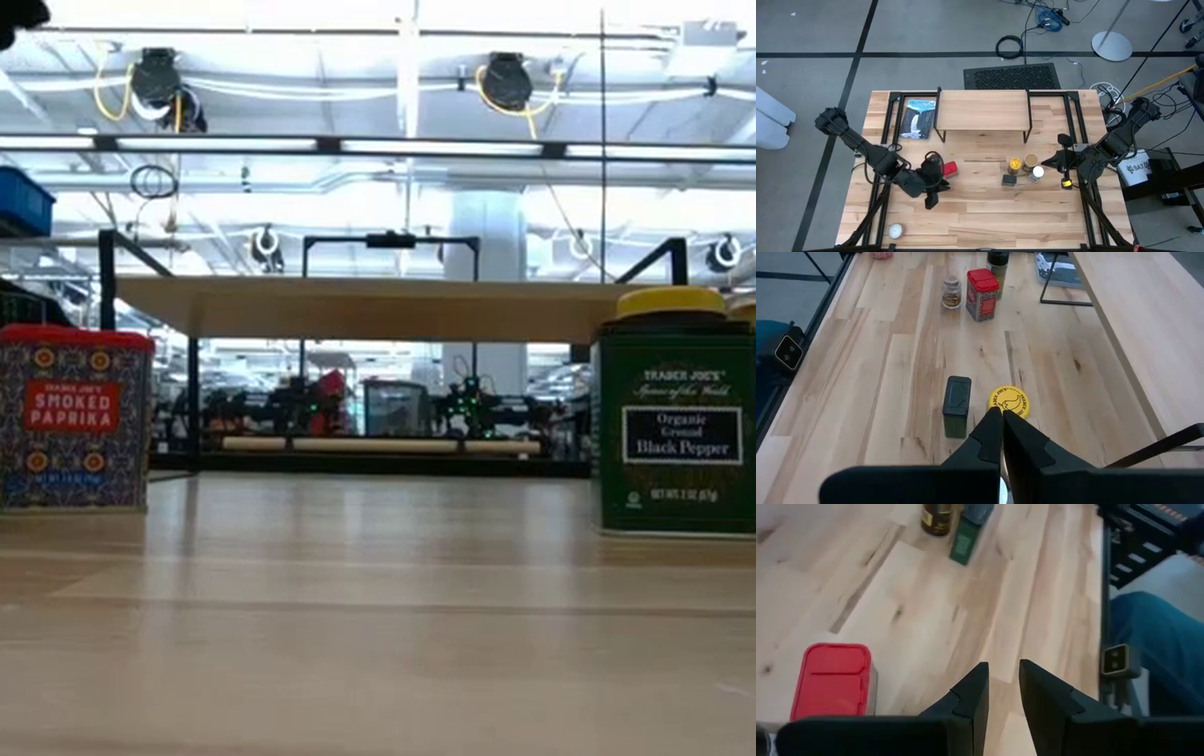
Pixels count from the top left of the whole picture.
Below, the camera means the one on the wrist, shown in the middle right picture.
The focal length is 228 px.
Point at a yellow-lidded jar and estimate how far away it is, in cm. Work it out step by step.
Location: (1009, 400)
Edge pixels: (990, 394), (1030, 406)
Size in the image = sqrt((1030 - 990)^2 + (406 - 394)^2) = 42 px
Real size: about 4.7 cm
Distance = focal length * real size / size in the image = 228 * 4.7 / 42 = 25.5 cm
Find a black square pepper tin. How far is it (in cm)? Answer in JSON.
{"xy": [957, 406], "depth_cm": 27.8}
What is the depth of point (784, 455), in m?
0.303
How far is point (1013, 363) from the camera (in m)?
0.427
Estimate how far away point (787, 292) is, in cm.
151.2
